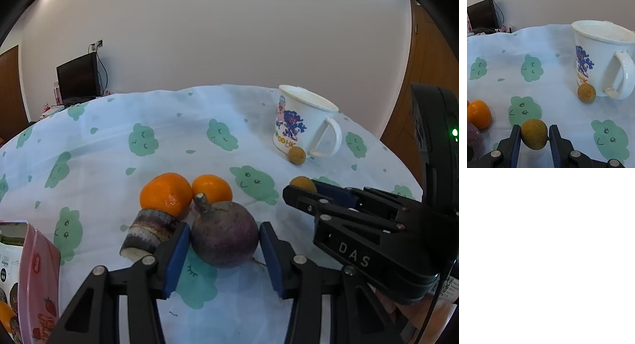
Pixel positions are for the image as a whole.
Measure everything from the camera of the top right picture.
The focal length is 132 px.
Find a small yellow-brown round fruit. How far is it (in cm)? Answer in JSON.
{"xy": [534, 136], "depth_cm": 10.6}
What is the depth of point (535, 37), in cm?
26.4
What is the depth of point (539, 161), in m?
0.127
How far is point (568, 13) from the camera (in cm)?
98.1
